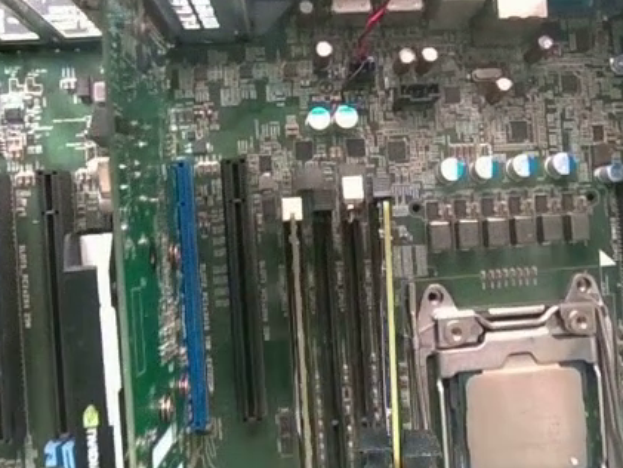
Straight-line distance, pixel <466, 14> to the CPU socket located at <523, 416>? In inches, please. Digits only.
5.6
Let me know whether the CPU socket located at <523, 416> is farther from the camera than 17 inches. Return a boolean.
False
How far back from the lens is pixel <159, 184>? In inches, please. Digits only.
6.8
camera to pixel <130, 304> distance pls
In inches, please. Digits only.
5.6
